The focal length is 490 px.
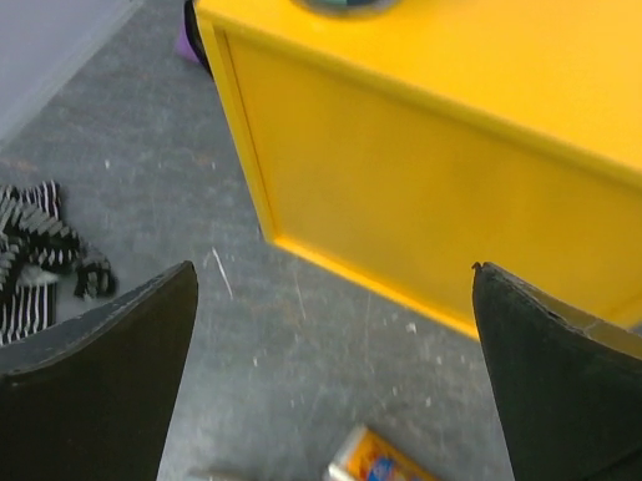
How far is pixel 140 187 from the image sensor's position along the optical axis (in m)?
0.64

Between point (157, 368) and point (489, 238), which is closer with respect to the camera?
point (157, 368)

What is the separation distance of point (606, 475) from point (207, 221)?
1.896ft

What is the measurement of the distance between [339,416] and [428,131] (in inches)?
13.40

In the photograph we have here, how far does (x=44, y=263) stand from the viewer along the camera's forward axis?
56.9cm

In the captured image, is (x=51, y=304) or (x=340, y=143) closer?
(x=340, y=143)

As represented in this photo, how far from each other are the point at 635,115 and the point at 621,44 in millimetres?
52

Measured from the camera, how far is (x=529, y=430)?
0.11 m

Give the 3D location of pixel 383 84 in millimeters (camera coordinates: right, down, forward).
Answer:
(35, -88, 268)

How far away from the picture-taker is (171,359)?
0.426 feet

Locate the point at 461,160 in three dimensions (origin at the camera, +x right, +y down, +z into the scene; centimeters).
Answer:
(8.8, -5.0, 30.0)

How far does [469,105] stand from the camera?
0.25 m

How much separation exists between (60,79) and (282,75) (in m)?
0.57

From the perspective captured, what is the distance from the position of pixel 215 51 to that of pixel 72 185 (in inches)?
16.65

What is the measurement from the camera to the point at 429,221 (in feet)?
1.26

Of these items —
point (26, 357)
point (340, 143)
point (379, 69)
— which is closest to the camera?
point (26, 357)

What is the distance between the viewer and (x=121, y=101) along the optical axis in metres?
0.71

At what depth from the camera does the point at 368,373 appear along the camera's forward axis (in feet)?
1.75

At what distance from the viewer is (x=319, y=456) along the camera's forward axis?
19.71 inches

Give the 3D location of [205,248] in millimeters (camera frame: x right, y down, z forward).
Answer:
(-141, 10, 603)

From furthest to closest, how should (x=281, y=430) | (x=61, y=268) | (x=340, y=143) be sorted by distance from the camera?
(x=61, y=268)
(x=281, y=430)
(x=340, y=143)

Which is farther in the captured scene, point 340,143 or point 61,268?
point 61,268

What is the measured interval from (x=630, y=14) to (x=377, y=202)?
212mm
